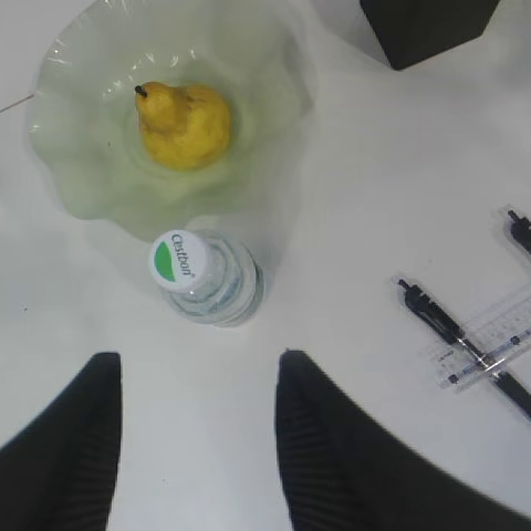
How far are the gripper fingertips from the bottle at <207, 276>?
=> About 153 mm.
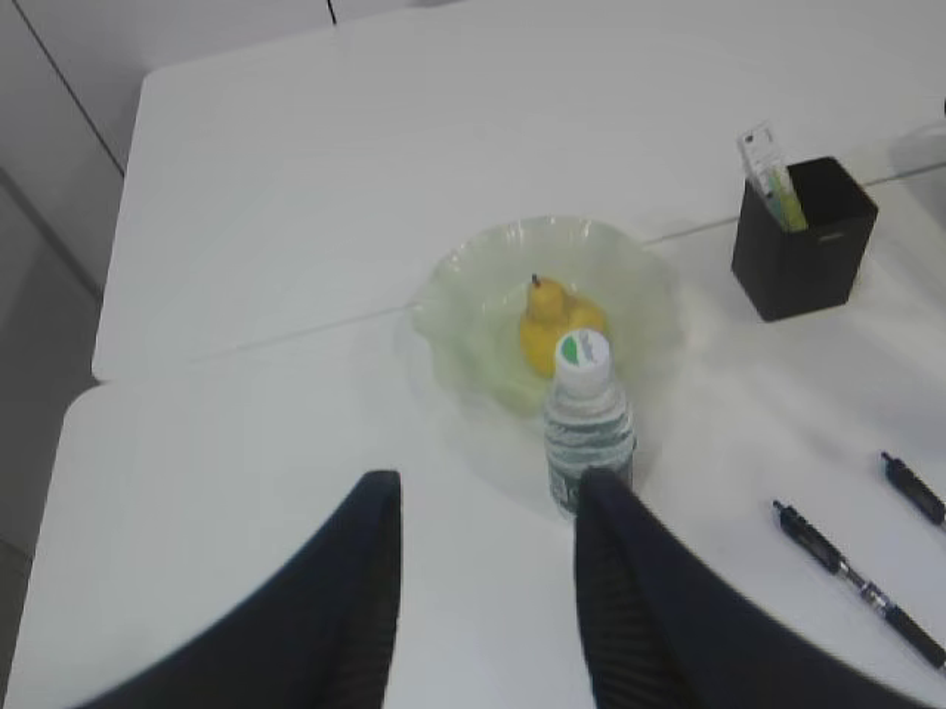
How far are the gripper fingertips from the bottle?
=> About 320 mm.
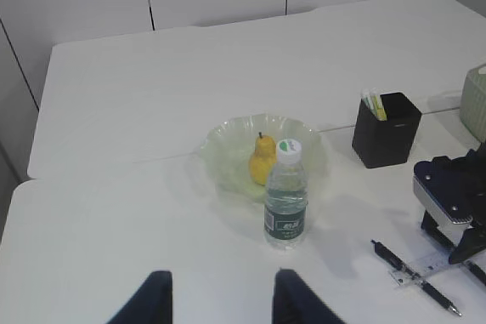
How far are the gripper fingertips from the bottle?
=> About 445 mm.
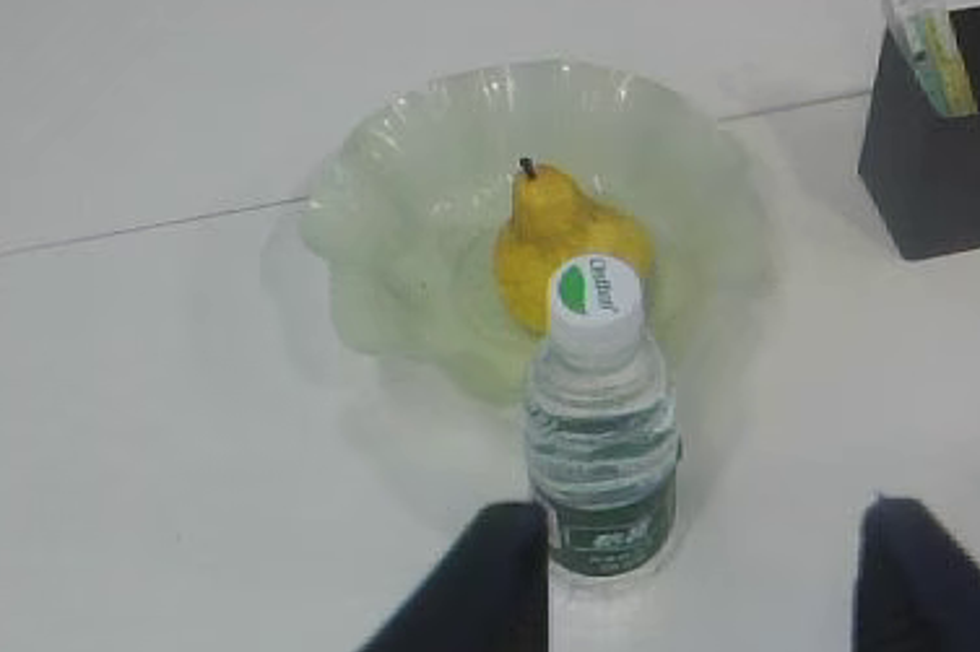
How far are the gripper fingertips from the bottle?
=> About 330 mm.
